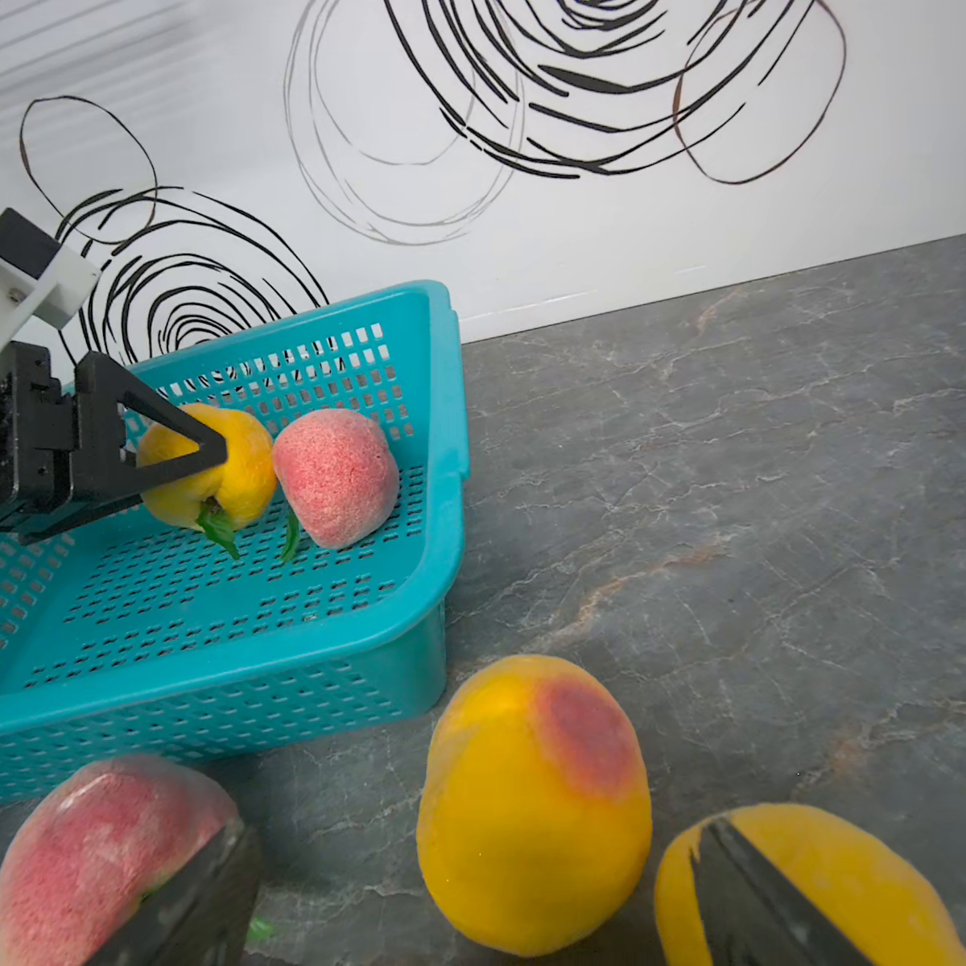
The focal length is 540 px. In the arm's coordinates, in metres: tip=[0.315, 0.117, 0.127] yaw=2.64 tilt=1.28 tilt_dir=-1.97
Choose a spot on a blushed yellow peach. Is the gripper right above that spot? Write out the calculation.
Blushed yellow peach: pixel (533, 795)
Spot straight below the gripper: (561, 887)
Gap right in the picture ≈ -0.004 m
Gap up in the picture ≈ 0.017 m
Picture right, in the arm's axes = (cos(yaw), sin(yaw)) = (cos(2.64), sin(2.64)) = (-0.877, 0.481)
Picture up, in the arm's axes = (-sin(yaw), cos(yaw)) = (-0.481, -0.877)
Move = gap right × picture right + gap up × picture up = -0.004 × (-0.877, 0.481) + 0.017 × (-0.481, -0.877) = (-0.005, -0.017) m
New position = tip + move = (0.315, 0.117) + (-0.005, -0.017) = (0.310, 0.100) m
Length of the move = √((-0.005)² + (-0.017)²) = 0.018 m
Lined up (within 0.02 m)? 0.018 < 0.02, so yes
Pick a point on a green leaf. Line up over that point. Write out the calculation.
Green leaf: pixel (220, 528)
Spot straight below the gripper: (561, 887)
Gap right in the picture ≈ -0.205 m
Gap up in the picture ≈ 0.192 m
Picture right, in the arm's axes = (cos(yaw), sin(yaw)) = (cos(2.64), sin(2.64)) = (-0.877, 0.481)
Picture up, in the arm's axes = (-sin(yaw), cos(yaw)) = (-0.481, -0.877)
Move = gap right × picture right + gap up × picture up = -0.205 × (-0.877, 0.481) + 0.192 × (-0.481, -0.877) = (0.087, -0.267) m
New position = tip + move = (0.315, 0.117) + (0.087, -0.267) = (0.402, -0.150) m
Length of the move = √(0.087² + (-0.267)²) = 0.281 m
Lined up to begin with (within 0.02 m)? 0.281 ≥ 0.02, so no
